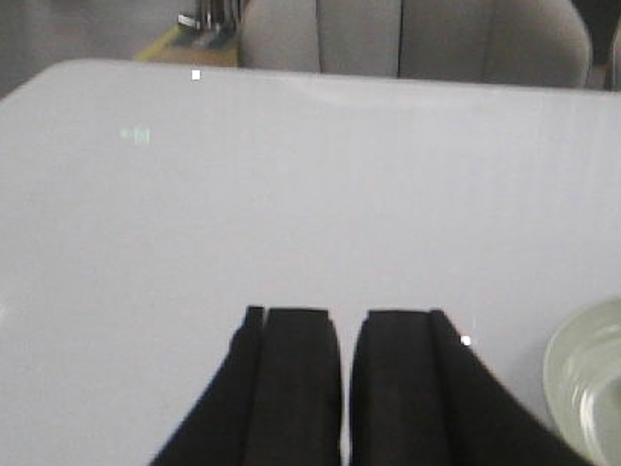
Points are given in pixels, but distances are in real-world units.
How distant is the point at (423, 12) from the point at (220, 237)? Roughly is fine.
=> 27 inches
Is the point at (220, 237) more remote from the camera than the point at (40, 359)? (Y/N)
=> Y
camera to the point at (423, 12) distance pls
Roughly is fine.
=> 43 inches
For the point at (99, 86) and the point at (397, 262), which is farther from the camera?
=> The point at (99, 86)
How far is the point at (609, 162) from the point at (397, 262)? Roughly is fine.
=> 11 inches
